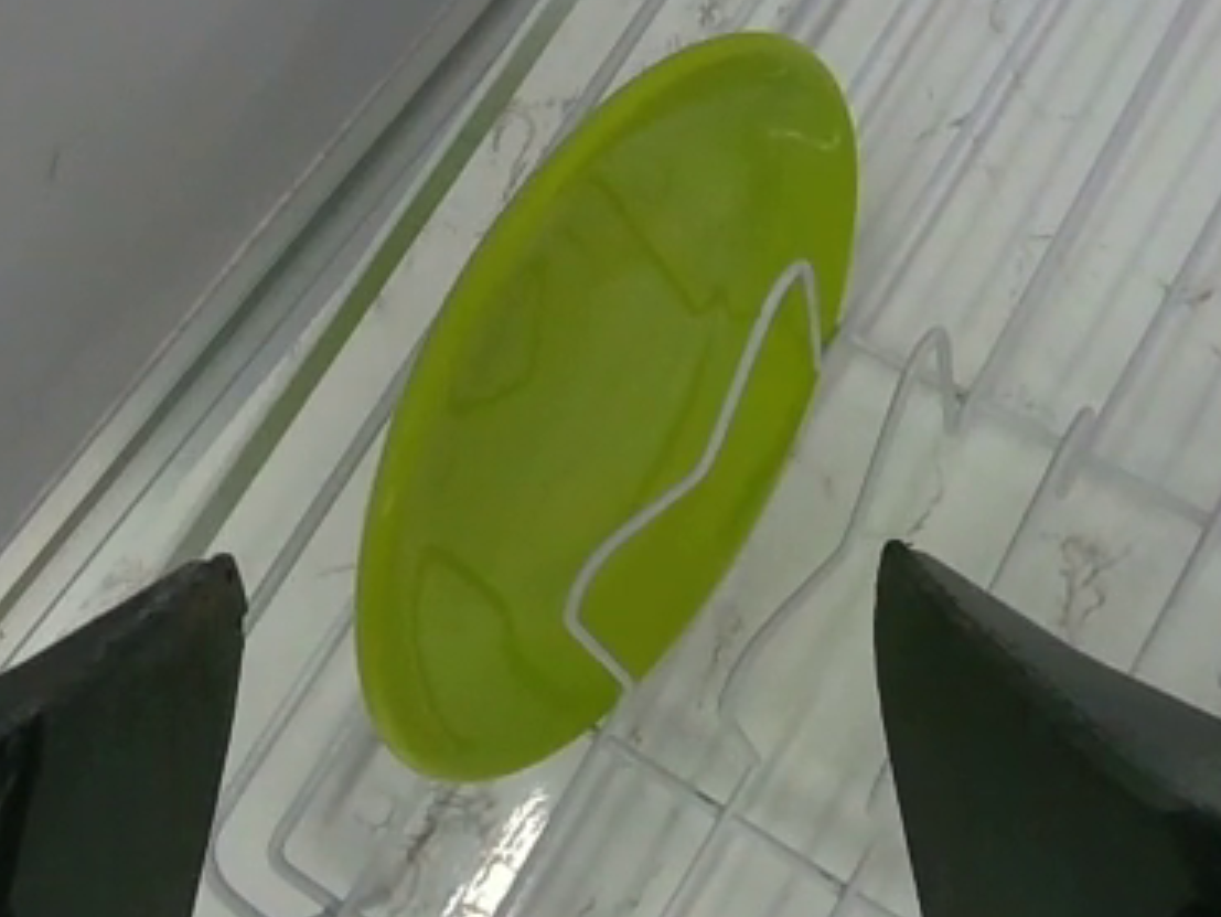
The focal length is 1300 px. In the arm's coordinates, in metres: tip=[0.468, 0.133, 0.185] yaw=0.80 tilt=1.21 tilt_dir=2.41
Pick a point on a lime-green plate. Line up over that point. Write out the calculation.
Lime-green plate: pixel (560, 408)
Where the gripper would land: (634, 732)
Gap right in the picture ≈ -0.004 m
Gap up in the picture ≈ 0.039 m
Picture right, in the arm's axes = (cos(yaw), sin(yaw)) = (cos(0.80), sin(0.80)) = (0.697, 0.717)
Picture up, in the arm's axes = (-sin(yaw), cos(yaw)) = (-0.717, 0.697)
Move = gap right * picture right + gap up * picture up = -0.004 * (0.697, 0.717) + 0.039 * (-0.717, 0.697) = (-0.031, 0.024) m
New position = tip + move = (0.468, 0.133) + (-0.031, 0.024) = (0.437, 0.157) m
Length of the move = sqrt((-0.031)^2 + 0.024^2) = 0.039 m
Lined up before the move (within 0.02 m)? 0.039 >= 0.02, so no
